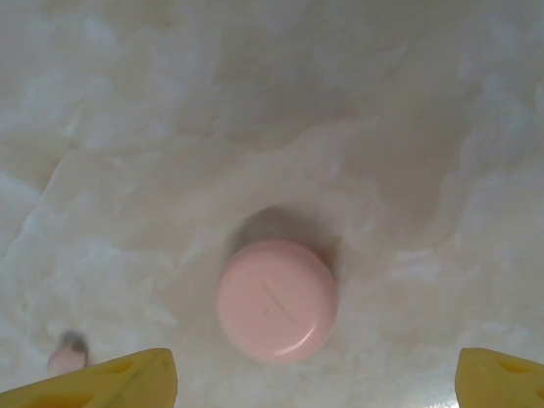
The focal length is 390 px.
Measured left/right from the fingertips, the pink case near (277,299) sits 1.4 centimetres to the left.
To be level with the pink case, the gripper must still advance 4.9 centimetres.
